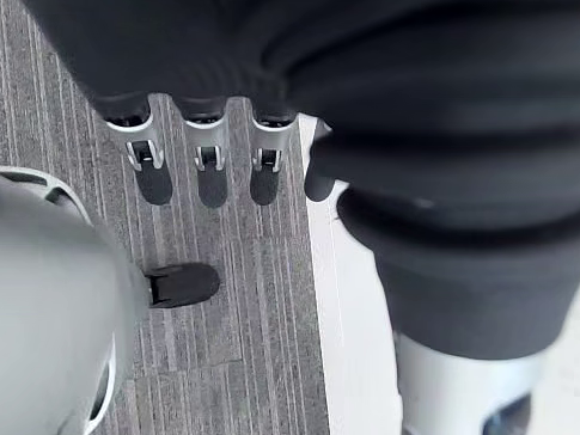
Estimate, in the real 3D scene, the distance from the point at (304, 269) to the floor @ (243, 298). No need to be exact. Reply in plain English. Around 5 inches, point to point.
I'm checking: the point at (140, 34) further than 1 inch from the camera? yes
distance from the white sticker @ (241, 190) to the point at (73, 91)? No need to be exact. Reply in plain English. This image doesn't seem to have a white sticker in it.
